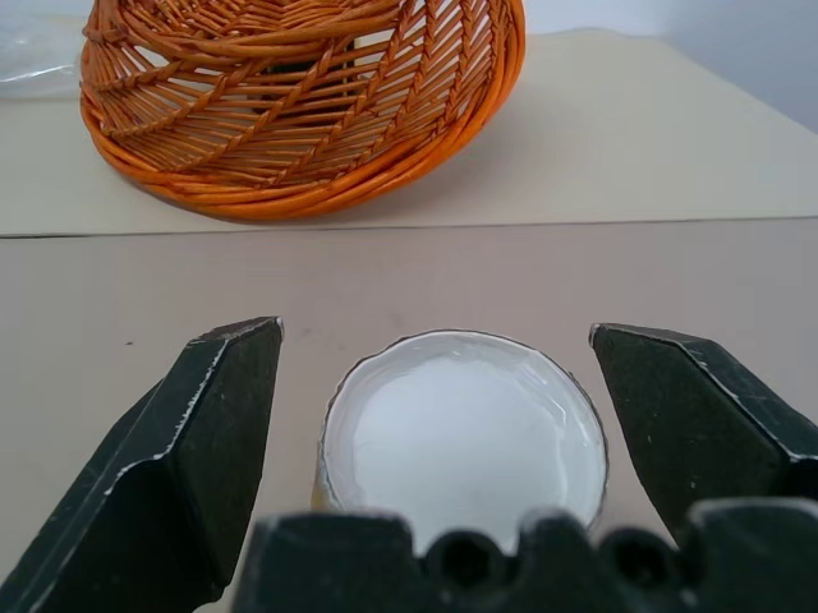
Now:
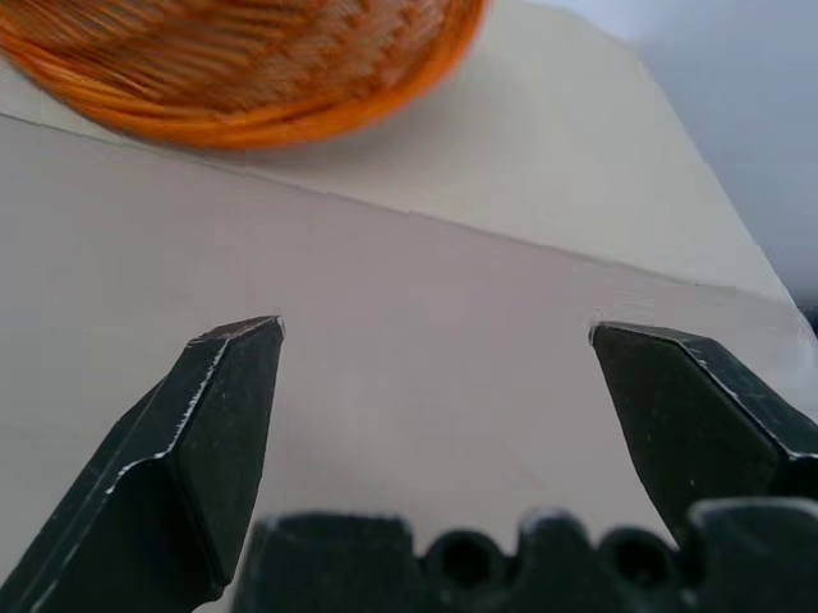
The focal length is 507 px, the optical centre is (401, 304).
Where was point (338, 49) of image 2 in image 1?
[413, 94]
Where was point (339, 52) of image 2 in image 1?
[414, 97]
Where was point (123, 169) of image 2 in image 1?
[259, 250]
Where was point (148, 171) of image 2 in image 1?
[279, 246]
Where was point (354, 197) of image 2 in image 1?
[459, 222]
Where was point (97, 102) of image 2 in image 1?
[226, 201]
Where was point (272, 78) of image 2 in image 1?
[365, 136]
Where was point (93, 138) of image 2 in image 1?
[228, 233]
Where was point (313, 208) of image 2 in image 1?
[427, 239]
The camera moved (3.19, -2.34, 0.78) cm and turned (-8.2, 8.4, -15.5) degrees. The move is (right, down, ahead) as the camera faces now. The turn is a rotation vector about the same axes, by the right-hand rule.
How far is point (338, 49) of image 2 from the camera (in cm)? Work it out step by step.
Match in image 1: (413, 94)
Lens distortion: small
Corrected for the turn = (413, 94) rotated by (8.2, -8.4, 15.5) degrees = (408, 6)
Shift in x = 408 - 338 = 70 px
Pixels from centre = 408 - 401 = 7 px
Depth = (focal length * move right - pixels from centre * move ahead) / shift = (507 * 3.19 - 7 * 0.78) / 70 = (1617.33 - 5.46) / 70 = 1611.87 / 70 = 23.0 cm
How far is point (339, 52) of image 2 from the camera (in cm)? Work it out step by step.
Match in image 1: (414, 97)
Lens distortion: small
Corrected for the turn = (414, 97) rotated by (8.2, -8.4, 15.5) degrees = (408, 9)
Shift in x = 408 - 339 = 69 px
Pixels from centre = 408 - 401 = 7 px
Depth = (focal length * move right - pixels from centre * move ahead) / shift = (507 * 3.19 - 7 * 0.78) / 69 = (1617.33 - 5.46) / 69 = 1611.87 / 69 = 23.4 cm
